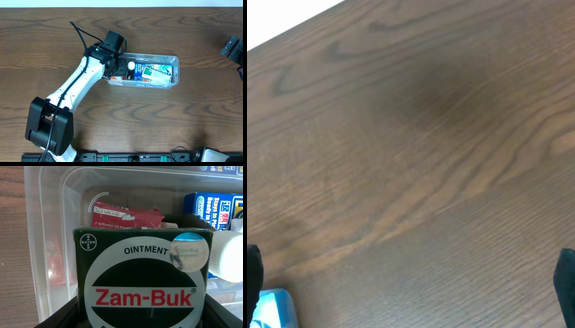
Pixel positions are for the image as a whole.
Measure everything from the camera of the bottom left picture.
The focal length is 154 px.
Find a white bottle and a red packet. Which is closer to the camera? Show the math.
White bottle: pixel (233, 256), depth ~ 8.7 cm
Red packet: pixel (126, 215), depth ~ 14.4 cm
Comparison: 8.7 < 14.4
Answer: white bottle
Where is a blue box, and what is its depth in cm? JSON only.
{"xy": [241, 207], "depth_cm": 16.9}
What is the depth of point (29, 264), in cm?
17.6
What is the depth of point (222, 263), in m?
0.09
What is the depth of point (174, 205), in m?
0.19
